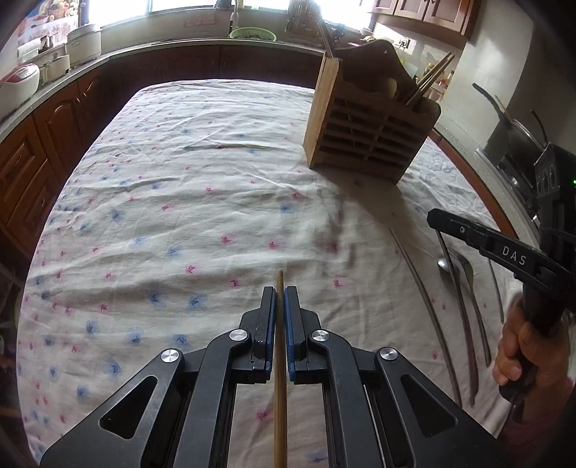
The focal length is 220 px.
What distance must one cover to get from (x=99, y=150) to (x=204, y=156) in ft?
0.578

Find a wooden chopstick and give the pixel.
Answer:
[280, 377]

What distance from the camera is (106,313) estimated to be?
0.408 ft

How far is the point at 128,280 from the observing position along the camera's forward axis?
14.4 centimetres

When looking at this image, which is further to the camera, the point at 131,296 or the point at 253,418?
the point at 131,296

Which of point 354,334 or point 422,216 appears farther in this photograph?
point 422,216

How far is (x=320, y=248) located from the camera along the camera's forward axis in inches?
7.62

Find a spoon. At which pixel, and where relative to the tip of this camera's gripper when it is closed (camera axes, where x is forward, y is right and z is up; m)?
(457,288), offset (0.065, 0.217, -0.027)

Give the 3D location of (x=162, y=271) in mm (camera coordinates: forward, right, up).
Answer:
(154, -88, -27)

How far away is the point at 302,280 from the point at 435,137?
2.343ft

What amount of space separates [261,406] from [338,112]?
0.881ft

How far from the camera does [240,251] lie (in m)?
0.178

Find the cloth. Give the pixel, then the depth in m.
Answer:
(179, 215), 0.187 m

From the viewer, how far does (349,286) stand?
17.7cm

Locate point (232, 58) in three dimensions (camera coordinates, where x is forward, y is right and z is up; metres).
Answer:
(0.946, -0.256, 1.014)

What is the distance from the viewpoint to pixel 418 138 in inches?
8.68

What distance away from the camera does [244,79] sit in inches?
42.42

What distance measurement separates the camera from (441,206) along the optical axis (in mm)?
284

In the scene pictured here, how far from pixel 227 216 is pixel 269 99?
0.314 metres

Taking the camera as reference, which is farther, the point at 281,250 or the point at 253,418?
the point at 281,250
